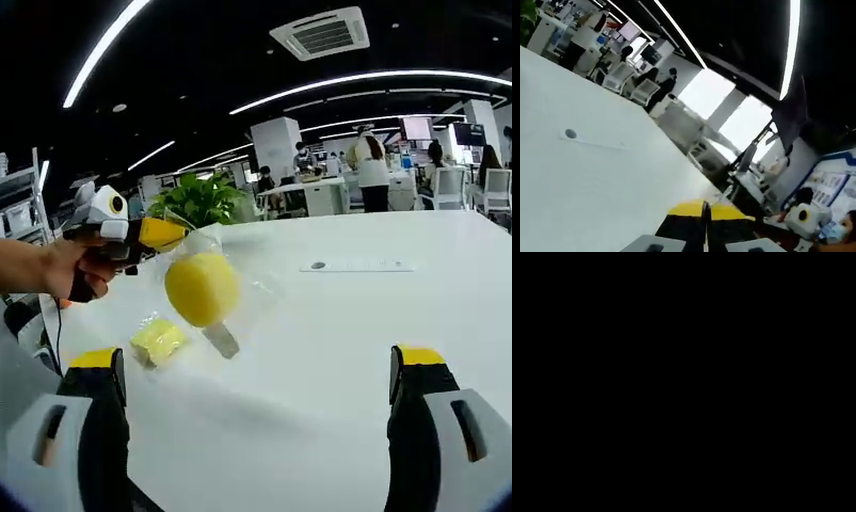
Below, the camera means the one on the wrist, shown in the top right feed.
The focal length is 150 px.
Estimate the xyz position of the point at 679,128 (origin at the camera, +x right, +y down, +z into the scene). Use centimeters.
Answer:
(-8.8, 2.2, 155.4)

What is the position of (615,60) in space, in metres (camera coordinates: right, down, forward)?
(-1.272, -1.101, 2.175)

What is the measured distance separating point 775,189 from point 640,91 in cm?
429.3

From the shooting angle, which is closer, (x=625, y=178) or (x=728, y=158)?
(x=625, y=178)

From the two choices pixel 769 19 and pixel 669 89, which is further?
pixel 669 89

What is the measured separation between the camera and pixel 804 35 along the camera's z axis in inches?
55.18

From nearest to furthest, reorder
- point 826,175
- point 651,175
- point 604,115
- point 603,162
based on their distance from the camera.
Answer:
point 603,162, point 651,175, point 604,115, point 826,175

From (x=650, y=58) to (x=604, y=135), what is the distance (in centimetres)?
337.5

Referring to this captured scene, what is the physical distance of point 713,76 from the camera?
5465 millimetres

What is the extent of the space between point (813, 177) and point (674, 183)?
12.960 feet

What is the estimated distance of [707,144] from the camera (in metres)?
2.300

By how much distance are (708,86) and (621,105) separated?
491.4 cm

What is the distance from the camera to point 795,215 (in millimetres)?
203

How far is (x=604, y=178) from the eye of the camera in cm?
32.3

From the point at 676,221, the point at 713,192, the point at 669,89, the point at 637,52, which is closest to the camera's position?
the point at 676,221

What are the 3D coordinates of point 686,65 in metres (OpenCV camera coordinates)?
(-0.106, -2.457, 5.815)

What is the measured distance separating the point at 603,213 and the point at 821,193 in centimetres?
322.5

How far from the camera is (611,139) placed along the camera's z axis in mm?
496

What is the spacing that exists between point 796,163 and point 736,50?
3.635 meters

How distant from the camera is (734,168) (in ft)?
3.228

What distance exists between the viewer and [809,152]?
133.94 inches

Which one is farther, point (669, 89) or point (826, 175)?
point (669, 89)

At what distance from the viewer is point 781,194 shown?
335.1 cm
